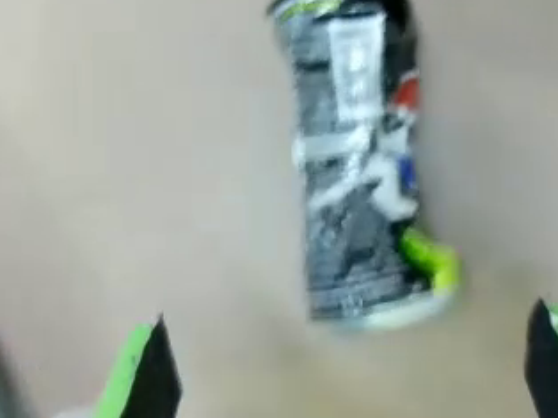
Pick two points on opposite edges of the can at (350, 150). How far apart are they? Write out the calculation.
Actual size ~ 3.9 cm
Opposite edges: (294, 158), (414, 141)
Size in pixels = sqrt((414 - 294)**2 + (158 - 141)**2) = 121 px
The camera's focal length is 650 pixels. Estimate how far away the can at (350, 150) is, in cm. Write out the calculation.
Depth = focal length * actual size / size in pixels = 650 * 3.9 / 121 = 21.0 cm
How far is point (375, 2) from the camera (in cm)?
20.2
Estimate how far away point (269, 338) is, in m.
0.235
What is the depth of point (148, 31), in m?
0.258
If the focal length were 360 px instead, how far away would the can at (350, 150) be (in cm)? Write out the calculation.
Depth = focal length * actual size / size in pixels = 360 * 3.9 / 121 = 11.6 cm
